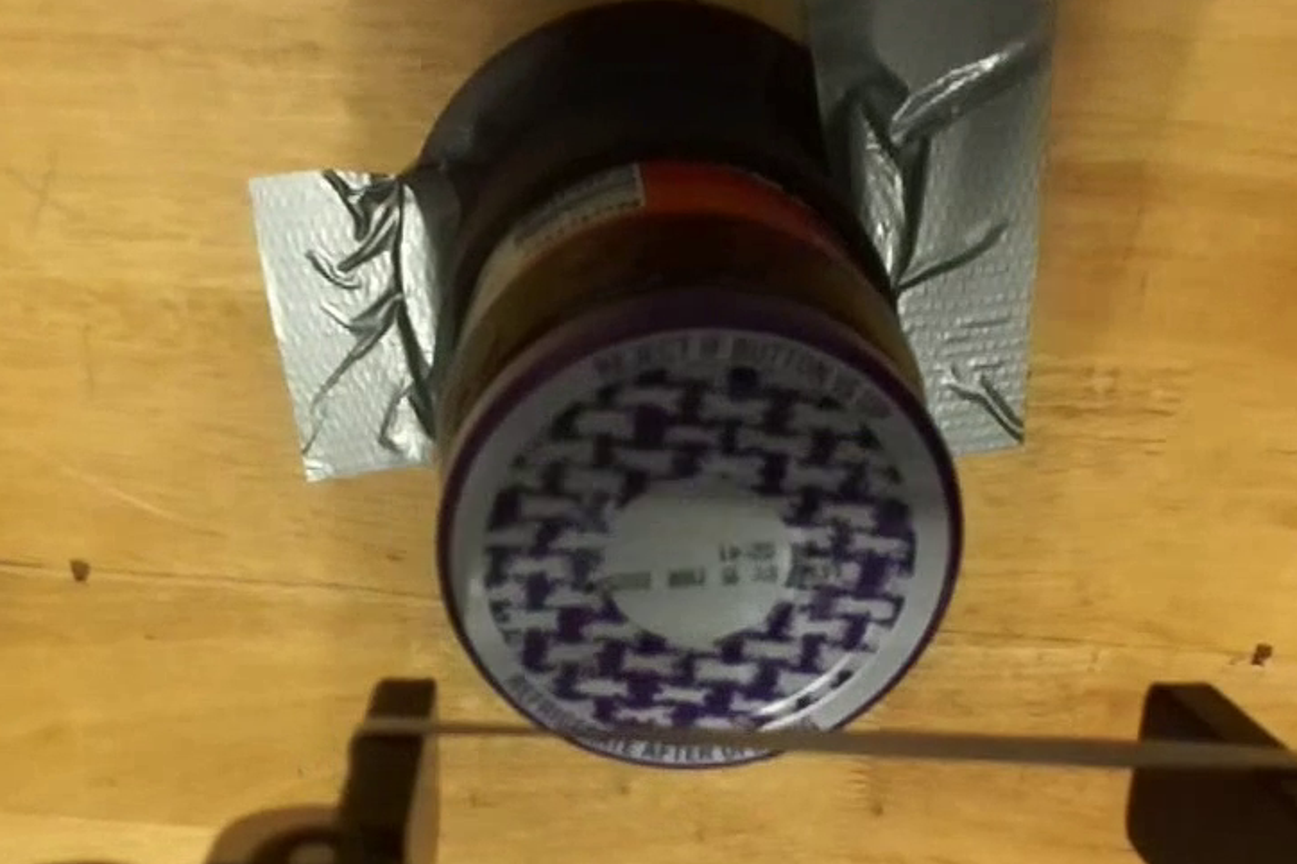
[INFO] the lid at (699, 502) width across (cm): 6.2
[INFO] measured depth of the lid at (699, 502) (cm): 15.6
